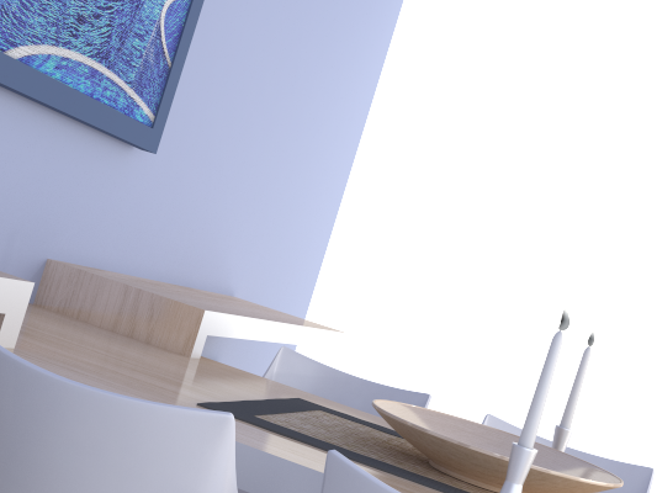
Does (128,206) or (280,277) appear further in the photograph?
(280,277)

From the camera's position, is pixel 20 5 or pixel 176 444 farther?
pixel 20 5

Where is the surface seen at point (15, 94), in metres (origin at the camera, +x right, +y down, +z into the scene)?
(-0.71, -0.35, 2.52)

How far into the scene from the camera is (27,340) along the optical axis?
210cm

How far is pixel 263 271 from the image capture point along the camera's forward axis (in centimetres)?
426

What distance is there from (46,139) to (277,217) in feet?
5.41

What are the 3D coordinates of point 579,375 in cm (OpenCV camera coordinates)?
(56, 29, 240)

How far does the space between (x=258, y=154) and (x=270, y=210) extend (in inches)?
12.5

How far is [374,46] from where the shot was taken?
474 centimetres

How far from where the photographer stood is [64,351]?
2.10 metres

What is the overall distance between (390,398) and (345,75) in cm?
194

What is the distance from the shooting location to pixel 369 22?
460cm

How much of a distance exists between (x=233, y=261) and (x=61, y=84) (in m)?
1.50

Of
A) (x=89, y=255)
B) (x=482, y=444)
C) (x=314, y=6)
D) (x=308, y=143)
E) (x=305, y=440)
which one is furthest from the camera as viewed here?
(x=308, y=143)

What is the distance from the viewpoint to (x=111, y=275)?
295 centimetres

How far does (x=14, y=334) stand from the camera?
76.4 inches

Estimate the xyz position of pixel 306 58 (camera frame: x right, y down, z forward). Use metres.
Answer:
(-0.08, -0.69, 4.07)

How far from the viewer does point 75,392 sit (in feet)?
4.73

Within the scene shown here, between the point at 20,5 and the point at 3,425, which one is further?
the point at 20,5

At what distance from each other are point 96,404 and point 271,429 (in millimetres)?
513

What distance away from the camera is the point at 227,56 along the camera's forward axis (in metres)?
3.46

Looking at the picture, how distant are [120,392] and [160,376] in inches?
14.0

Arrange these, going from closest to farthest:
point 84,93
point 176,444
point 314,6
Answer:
point 176,444 → point 84,93 → point 314,6
